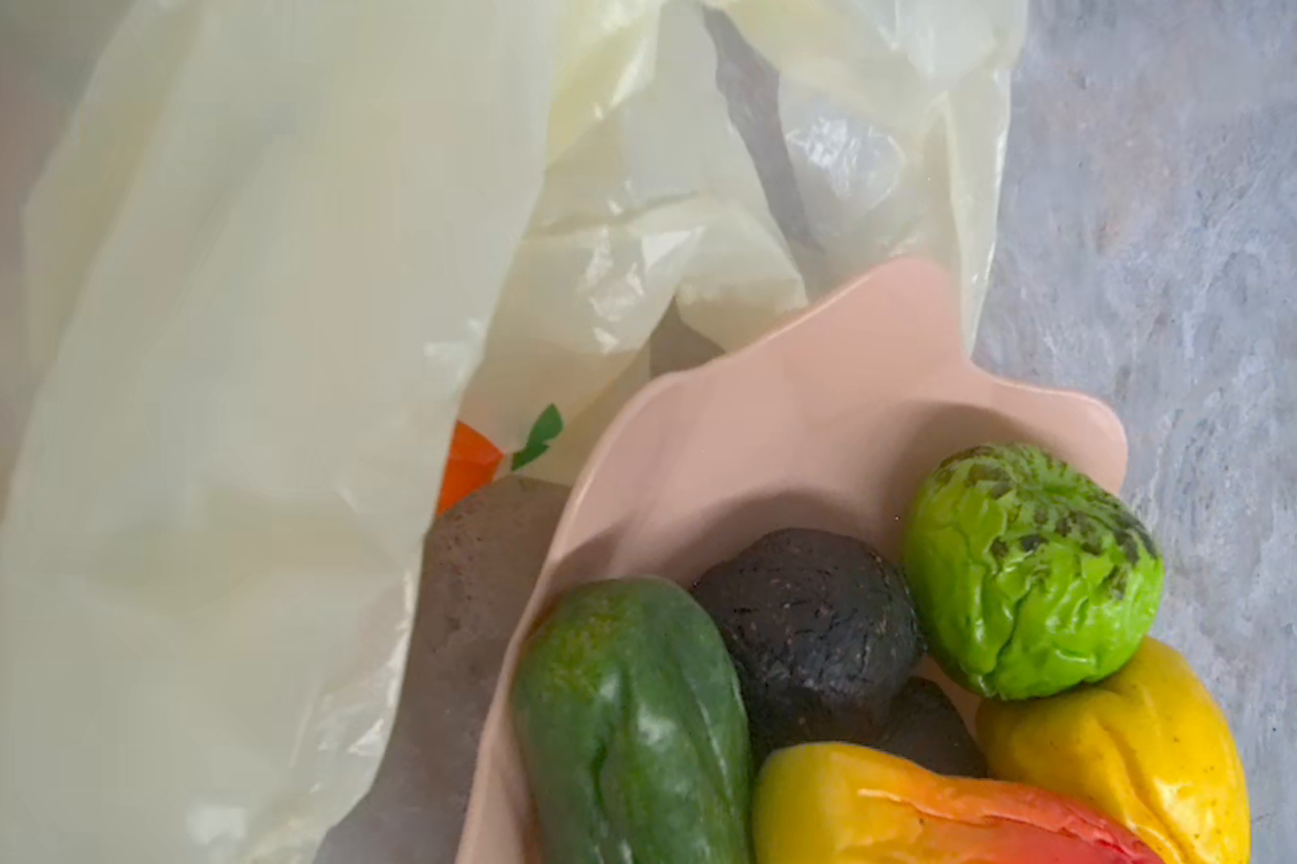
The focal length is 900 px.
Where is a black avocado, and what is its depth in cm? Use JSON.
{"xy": [809, 636], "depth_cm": 20.3}
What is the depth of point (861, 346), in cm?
21.7
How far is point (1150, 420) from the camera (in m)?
0.410
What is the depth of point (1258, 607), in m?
0.482
